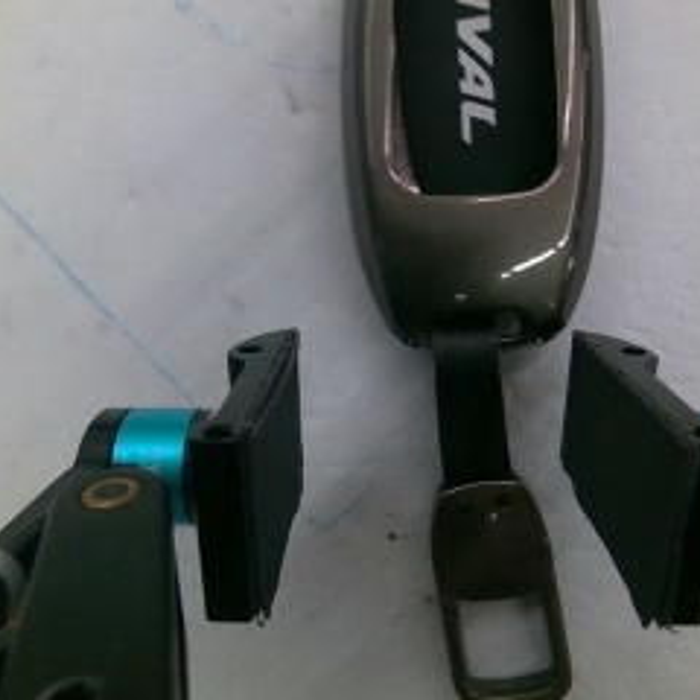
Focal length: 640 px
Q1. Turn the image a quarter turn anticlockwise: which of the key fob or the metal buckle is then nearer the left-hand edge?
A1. the key fob

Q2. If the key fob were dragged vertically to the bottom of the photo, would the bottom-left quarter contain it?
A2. no

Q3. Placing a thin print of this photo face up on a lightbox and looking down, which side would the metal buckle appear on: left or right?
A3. right

